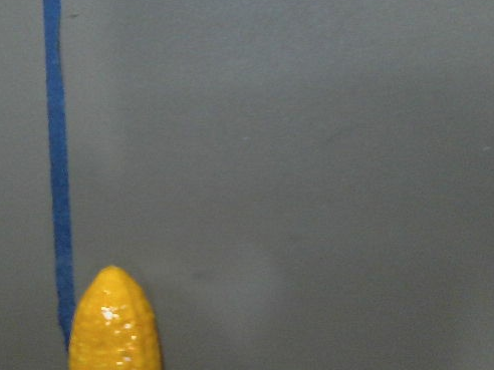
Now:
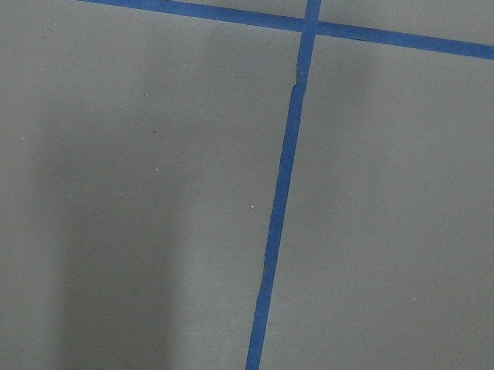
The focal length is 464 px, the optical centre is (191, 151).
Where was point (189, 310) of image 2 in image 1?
out of view
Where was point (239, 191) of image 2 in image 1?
out of view
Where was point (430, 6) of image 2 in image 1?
out of view
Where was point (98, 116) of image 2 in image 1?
out of view
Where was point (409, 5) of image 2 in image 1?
out of view
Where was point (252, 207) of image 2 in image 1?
out of view
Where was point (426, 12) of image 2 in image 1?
out of view
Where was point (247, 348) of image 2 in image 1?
out of view
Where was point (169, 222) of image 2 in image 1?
out of view
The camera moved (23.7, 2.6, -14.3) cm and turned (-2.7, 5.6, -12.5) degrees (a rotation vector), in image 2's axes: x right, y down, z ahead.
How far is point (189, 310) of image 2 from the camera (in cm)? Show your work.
Same point in image 1: out of view, so can't triangulate
Depth ≈ 36.0 cm
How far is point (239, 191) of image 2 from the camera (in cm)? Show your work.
Same point in image 1: out of view, so can't triangulate
Depth ≈ 35.5 cm
